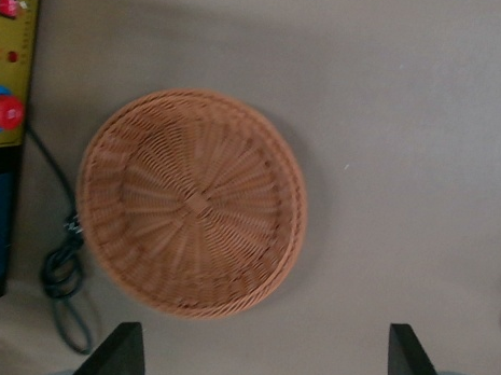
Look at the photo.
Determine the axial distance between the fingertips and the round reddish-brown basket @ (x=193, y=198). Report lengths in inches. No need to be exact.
16
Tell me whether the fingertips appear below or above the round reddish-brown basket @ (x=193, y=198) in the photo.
below
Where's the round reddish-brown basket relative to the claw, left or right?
left
